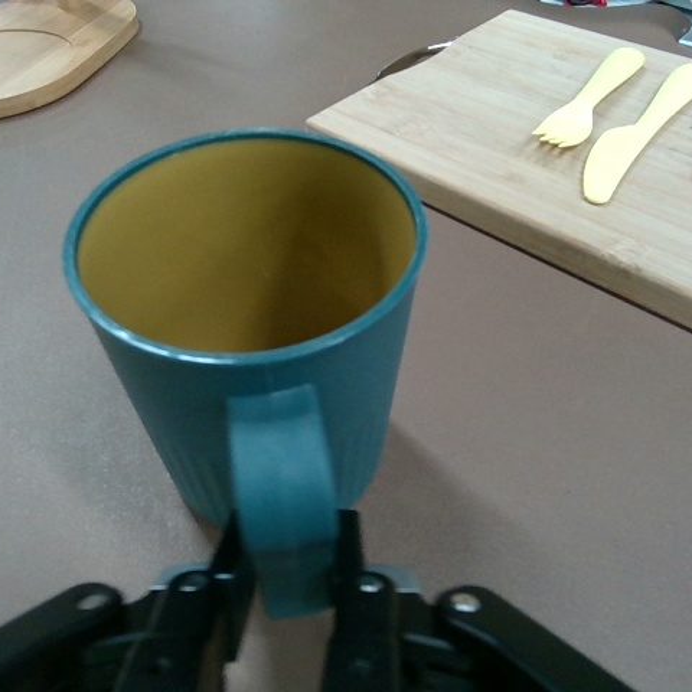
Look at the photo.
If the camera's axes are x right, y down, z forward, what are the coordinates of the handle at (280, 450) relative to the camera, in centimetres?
-0.9, 1.9, 10.7

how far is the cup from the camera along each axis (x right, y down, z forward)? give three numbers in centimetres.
-2.7, -2.7, 17.4

